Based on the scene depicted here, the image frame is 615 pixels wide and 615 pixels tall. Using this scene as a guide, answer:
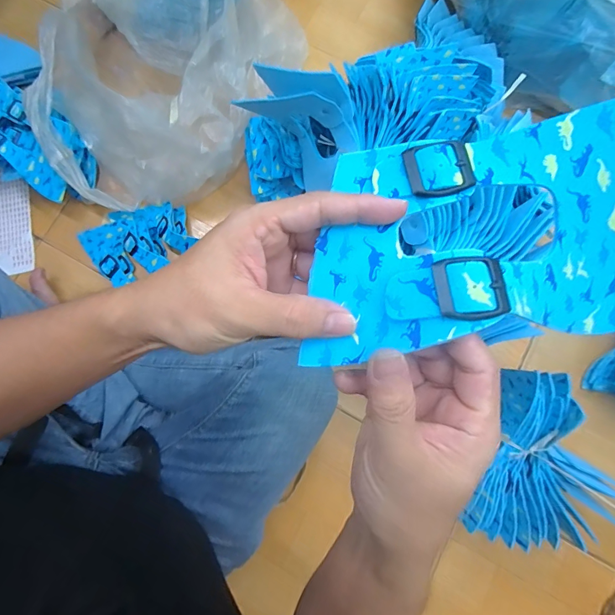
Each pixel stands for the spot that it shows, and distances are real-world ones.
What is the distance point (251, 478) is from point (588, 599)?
0.545 meters

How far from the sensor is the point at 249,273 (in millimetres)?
191

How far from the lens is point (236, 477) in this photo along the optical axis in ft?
1.551

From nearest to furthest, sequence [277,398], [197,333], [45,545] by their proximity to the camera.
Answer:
1. [197,333]
2. [45,545]
3. [277,398]

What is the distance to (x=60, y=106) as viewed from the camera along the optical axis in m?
0.578

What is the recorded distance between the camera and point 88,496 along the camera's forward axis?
360 mm

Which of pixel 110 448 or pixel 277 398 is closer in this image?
pixel 277 398

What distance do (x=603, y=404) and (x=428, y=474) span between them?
2.109 ft

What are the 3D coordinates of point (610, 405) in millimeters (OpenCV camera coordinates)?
(476, 150, 689)

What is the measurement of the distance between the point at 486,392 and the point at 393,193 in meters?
0.106

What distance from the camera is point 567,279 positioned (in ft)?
0.735

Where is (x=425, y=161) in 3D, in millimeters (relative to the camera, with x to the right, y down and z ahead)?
(59, -76, 197)

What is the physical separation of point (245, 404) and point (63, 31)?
60.1cm

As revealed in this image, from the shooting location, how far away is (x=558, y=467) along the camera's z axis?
556mm

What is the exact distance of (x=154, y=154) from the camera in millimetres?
541

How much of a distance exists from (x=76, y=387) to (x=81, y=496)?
0.555 ft

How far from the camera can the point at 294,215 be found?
187mm

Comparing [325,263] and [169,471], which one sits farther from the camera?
[169,471]

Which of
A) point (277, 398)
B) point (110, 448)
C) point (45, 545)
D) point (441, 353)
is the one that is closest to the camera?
point (441, 353)

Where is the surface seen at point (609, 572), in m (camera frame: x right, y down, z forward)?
(0.432, 0.378, 0.657)

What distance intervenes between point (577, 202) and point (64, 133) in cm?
64.5

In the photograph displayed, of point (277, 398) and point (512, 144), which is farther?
point (277, 398)

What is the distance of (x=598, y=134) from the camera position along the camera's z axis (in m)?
0.203
